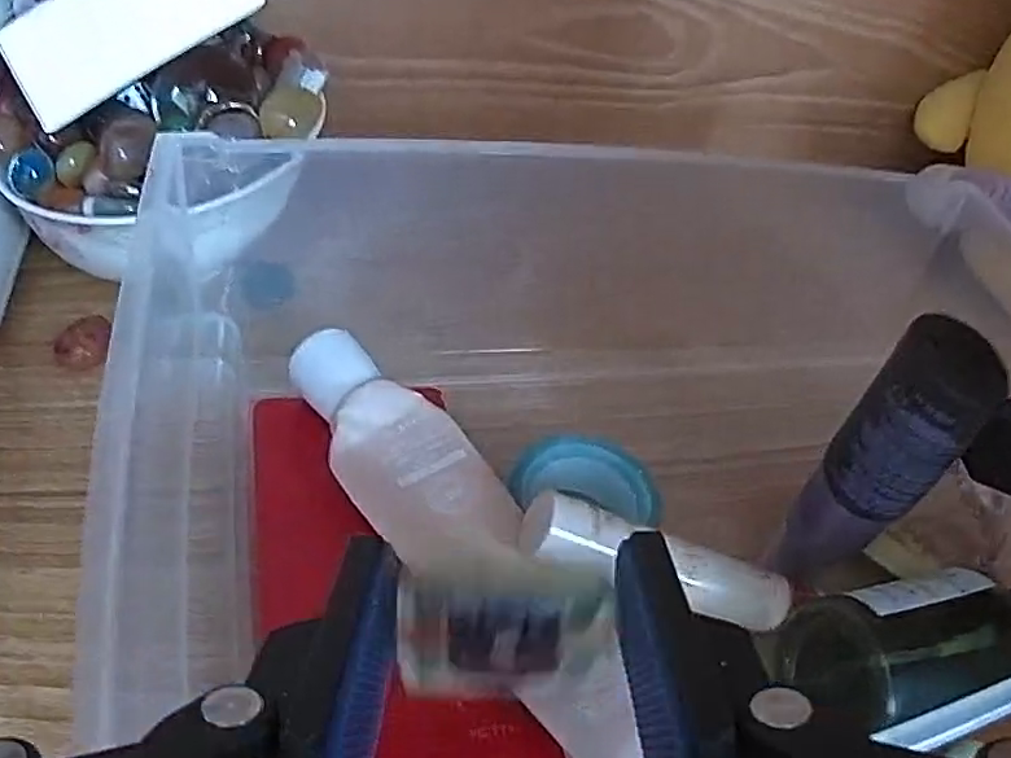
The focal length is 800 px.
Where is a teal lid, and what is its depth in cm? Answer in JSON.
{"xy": [590, 473], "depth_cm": 19.4}
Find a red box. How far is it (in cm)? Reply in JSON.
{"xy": [305, 505], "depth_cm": 18.5}
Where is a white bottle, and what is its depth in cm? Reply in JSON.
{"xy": [402, 454], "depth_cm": 18.5}
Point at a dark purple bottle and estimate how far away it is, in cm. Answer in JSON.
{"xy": [901, 441], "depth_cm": 14.7}
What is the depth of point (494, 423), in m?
0.230
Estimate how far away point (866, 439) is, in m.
0.155
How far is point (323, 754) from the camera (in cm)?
7.2
